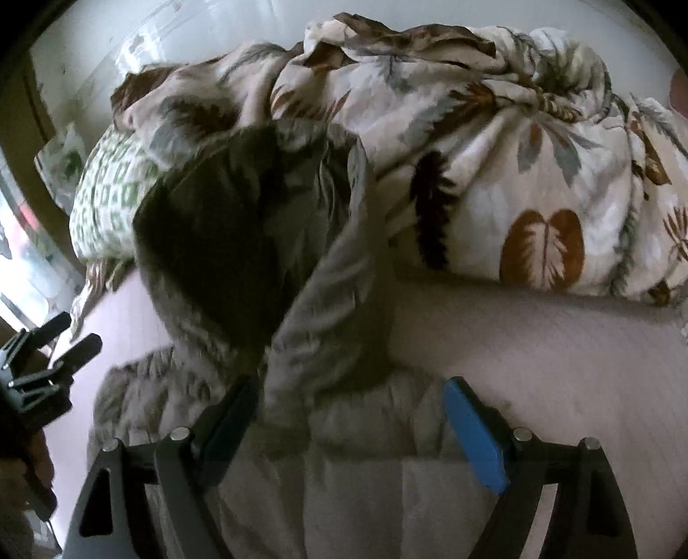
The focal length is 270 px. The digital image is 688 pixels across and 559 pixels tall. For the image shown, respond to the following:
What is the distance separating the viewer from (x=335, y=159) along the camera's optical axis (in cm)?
21.5

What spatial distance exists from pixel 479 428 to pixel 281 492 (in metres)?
0.16

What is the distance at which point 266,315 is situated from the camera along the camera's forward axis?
29.4 cm

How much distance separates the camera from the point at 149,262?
0.22 metres

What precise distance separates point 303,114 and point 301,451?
1.165 feet

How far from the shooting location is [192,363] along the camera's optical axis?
0.26 meters

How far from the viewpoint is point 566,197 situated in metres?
0.22

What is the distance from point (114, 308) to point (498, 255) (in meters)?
0.66

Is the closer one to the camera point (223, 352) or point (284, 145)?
point (284, 145)

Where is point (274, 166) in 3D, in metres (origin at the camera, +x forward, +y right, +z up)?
(0.232, -0.064, 0.106)

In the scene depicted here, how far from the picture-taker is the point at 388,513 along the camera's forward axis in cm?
12.9

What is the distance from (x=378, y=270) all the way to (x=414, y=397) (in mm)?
119

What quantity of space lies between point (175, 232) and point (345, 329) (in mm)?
191

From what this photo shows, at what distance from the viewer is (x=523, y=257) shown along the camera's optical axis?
26.6 centimetres

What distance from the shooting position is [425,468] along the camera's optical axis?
0.14m

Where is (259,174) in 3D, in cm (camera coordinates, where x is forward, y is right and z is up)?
(23.2, -7.8, 9.9)

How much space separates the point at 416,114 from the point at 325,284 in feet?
0.68

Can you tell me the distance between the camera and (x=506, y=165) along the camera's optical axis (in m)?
0.24

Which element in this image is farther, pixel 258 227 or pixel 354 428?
pixel 258 227

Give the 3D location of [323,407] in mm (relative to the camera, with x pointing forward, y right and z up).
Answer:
(228, -19, -116)
